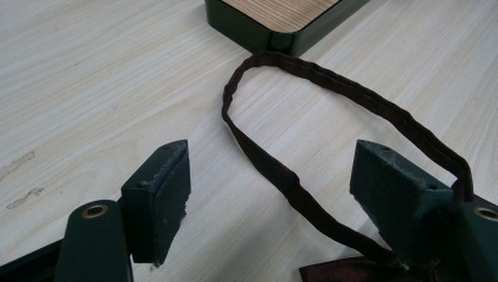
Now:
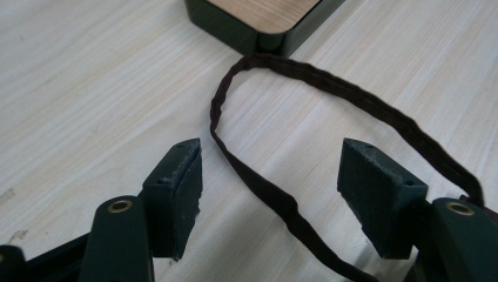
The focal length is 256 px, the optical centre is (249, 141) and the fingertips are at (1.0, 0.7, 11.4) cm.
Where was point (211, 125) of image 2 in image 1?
[223, 108]
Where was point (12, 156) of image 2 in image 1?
[36, 124]
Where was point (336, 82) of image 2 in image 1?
[339, 80]
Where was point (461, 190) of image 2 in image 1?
[453, 177]
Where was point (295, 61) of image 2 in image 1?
[302, 60]
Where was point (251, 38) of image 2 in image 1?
[264, 37]
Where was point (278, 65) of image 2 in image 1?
[287, 63]
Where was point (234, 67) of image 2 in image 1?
[246, 61]
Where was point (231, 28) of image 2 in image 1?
[246, 31]
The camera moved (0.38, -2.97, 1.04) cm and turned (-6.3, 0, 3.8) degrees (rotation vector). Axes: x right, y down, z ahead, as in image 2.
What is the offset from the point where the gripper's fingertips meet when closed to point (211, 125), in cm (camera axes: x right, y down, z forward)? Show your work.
Match in image 1: (223, 108)
Lens distortion: small
Corrected for the turn = (223, 108) rotated by (6.3, 0, -3.8) degrees = (219, 81)
Parallax in y = 81 − 125 = -44 px
Pixels from centre = 81 − 141 = -60 px
Depth = (focal length × move down − pixels from centre × move ahead) / parallax = (256 × (-2.97) − (-60) × 1.04) / (-44) = (-760.32 − (-62.4)) / (-44) = -697.92 / (-44) = 15.9 cm
Right of the camera = (x − centre x) × depth / focal length = (211 − 249) × 15.9 / 256 = -2.4 cm
Down from the camera = (y − centre y) × depth / focal length = (125 − 141) × 15.9 / 256 = -1.0 cm
From the fingertips = (right, down, depth) − fingertips = (-2.4, -1.0, 15.9) − (1.0, 0.7, 11.4) = (-3.4, -1.7, 4.5) cm
Would closing now pinch that exact spot? no
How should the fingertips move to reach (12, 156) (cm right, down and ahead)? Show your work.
Match in image 1: (36, 124)
Lens distortion: small
Corrected for the turn = (36, 124) rotated by (6.3, 0, -3.8) degrees = (32, 110)
Parallax in y = 110 − 156 = -46 px
Pixels from centre = 110 − 141 = -31 px
Depth = (focal length × move down − pixels from centre × move ahead) / parallax = (256 × (-2.97) − (-31) × 1.04) / (-46) = (-760.32 − (-32.24)) / (-46) = -728.08 / (-46) = 15.8 cm
Right of the camera ≈ -14.8 cm
Down from the camera ≈ 1.0 cm
From the fingertips = (right, down, depth) − fingertips = (-14.8, 1.0, 15.8) − (1.0, 0.7, 11.4) = (-15.8, 0.3, 4.4) cm
Would closing now pinch that exact spot? no
